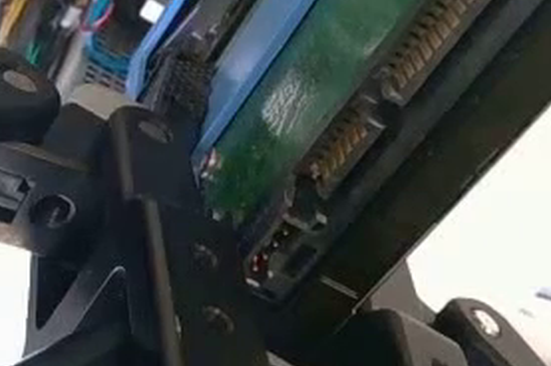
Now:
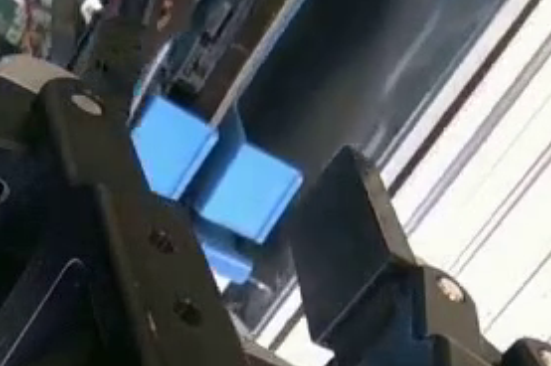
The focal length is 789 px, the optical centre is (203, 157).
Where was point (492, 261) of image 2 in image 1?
hidden
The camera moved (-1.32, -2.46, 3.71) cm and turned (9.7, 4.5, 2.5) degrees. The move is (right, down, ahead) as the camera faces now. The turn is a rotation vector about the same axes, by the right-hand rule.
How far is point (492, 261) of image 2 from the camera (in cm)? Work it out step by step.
Same point in image 1: hidden, so can't triangulate
Estimated depth ≈ 43.5 cm
